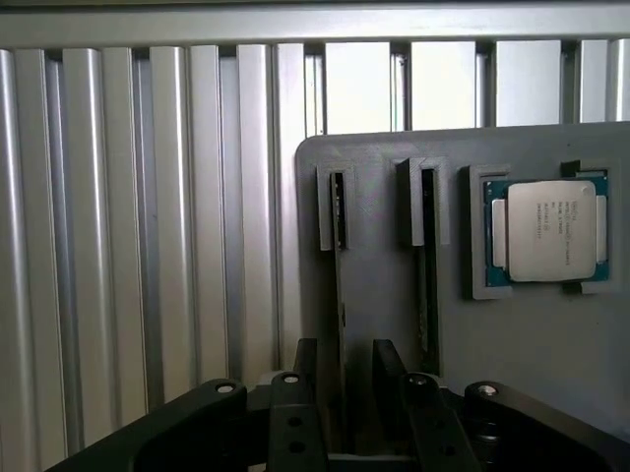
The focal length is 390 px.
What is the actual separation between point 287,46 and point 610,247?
16.8 centimetres

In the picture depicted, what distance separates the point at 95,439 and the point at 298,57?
0.20m

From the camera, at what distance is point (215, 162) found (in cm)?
18.1

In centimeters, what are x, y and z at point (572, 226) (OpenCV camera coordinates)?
(10.9, -0.6, 16.2)

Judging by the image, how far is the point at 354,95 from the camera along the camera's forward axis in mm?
179

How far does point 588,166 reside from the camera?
163 millimetres

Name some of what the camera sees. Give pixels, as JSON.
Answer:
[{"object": "ram", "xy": [341, 281]}]

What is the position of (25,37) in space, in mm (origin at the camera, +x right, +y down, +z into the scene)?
(-134, -94, 177)

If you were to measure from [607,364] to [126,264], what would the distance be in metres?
0.23

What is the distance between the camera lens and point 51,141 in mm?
181

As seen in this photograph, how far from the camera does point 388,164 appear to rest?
0.17 metres

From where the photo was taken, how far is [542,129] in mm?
175

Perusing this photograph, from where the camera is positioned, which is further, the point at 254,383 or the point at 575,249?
the point at 254,383

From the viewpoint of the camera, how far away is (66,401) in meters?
0.18

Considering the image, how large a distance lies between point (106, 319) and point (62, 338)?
2.4 cm

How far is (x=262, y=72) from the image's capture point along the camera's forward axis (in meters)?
0.18
